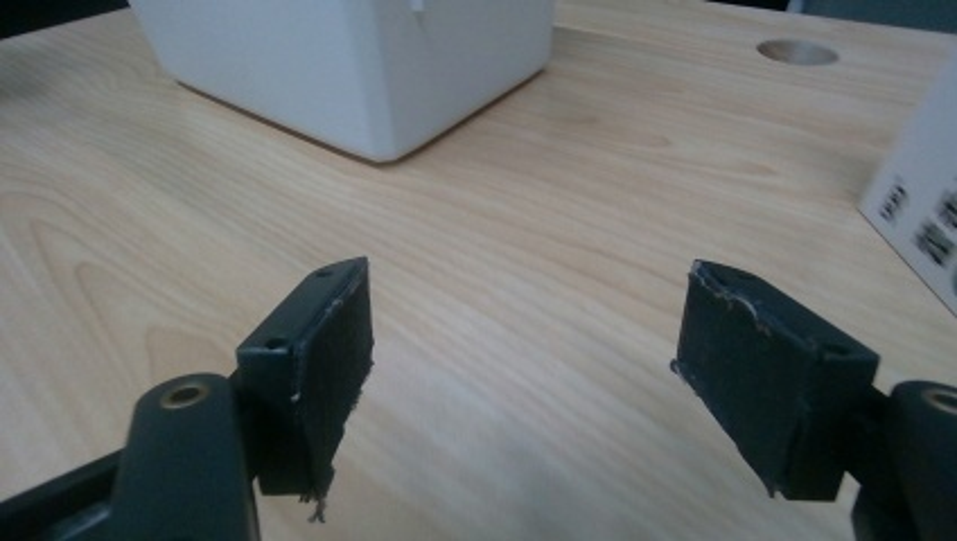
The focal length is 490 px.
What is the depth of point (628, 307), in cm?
17.2
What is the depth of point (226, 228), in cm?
21.2
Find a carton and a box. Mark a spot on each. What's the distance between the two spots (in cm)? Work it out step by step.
Carton: pixel (919, 213), depth ≈ 17.4 cm
Box: pixel (348, 61), depth ≈ 20.4 cm
Offset in the image plane ≈ 22.2 cm
Depth offset = 20.4 − 17.4 = 3.0 cm
Straight-line distance = √(offset in the image plane² + depth offset²) = √(22.2² + 3.0²) = 22.4 cm
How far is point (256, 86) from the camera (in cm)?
26.1
